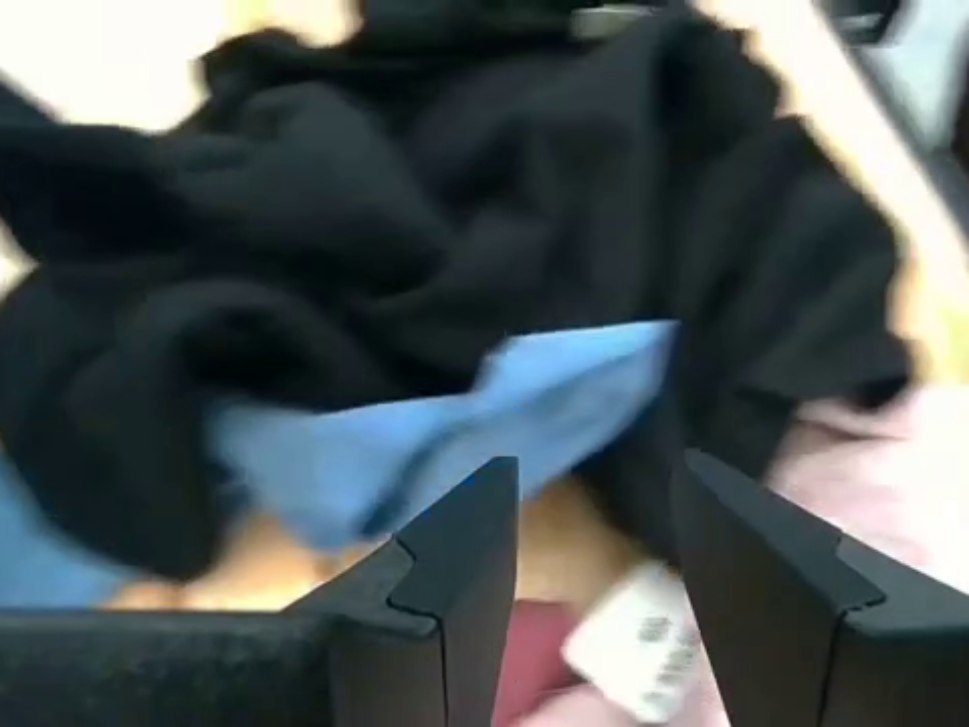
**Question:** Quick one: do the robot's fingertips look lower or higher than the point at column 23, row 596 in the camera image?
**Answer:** higher

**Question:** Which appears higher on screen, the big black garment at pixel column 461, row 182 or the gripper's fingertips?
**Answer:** the big black garment at pixel column 461, row 182

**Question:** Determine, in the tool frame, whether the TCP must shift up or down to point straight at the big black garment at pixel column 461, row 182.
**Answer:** up

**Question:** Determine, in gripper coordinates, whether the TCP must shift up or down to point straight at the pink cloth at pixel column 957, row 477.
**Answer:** down

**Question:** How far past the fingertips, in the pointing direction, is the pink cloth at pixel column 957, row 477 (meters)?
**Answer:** 0.091 m

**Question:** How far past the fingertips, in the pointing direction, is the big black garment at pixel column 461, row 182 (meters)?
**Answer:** 0.141 m

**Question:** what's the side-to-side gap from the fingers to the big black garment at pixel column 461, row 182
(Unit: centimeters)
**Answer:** 4.0 cm to the left

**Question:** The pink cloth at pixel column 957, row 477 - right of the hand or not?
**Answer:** yes

